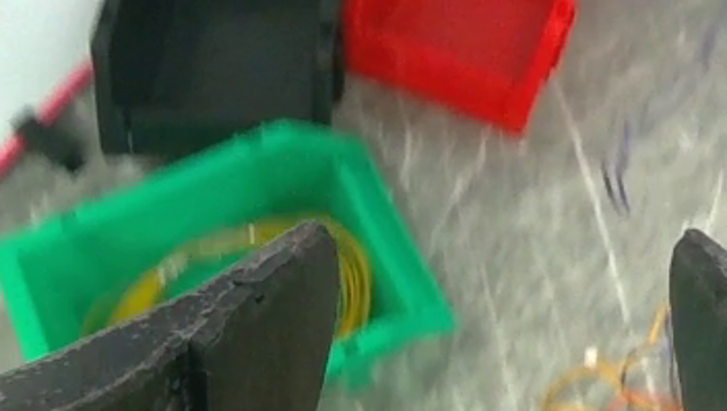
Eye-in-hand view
the green bin at pixel x=48, y=263 distance from viewpoint (cm) ... 45.0
depth to the spot at x=633, y=133 (cm) ... 53.6
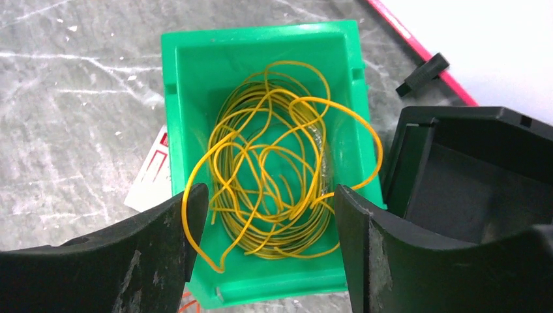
the spot at x=320, y=235 distance from viewpoint (cm) ... 22.2
depth to the spot at x=186, y=132 (cm) ... 16.6
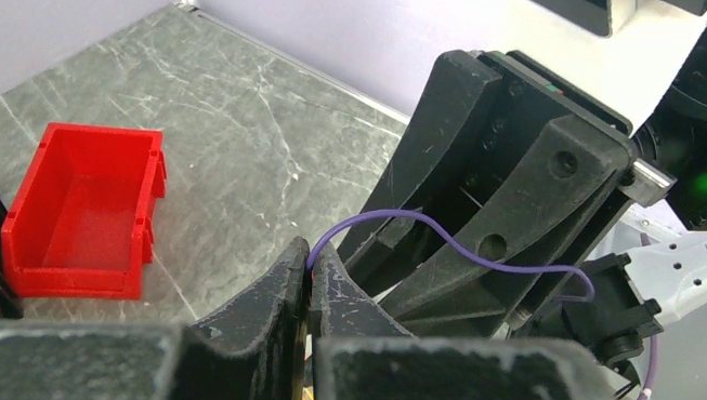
the spot at x=205, y=222 distance from viewpoint (cm) ... 54.6
depth to the spot at x=458, y=43 (cm) ... 66.8
